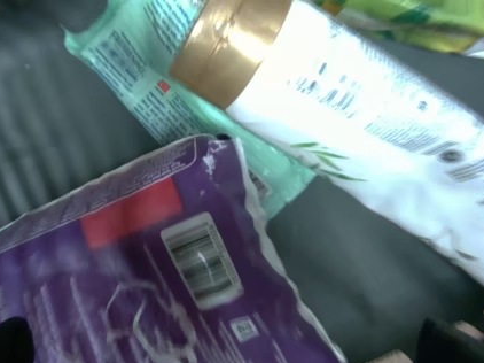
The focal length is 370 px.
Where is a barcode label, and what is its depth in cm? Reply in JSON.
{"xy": [192, 240], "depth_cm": 13.3}
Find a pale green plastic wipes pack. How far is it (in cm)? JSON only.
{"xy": [129, 45], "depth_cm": 17.3}
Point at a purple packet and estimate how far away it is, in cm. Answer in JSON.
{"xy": [137, 270], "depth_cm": 13.4}
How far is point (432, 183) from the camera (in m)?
0.152
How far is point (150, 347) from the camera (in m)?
0.131
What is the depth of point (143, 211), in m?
0.135
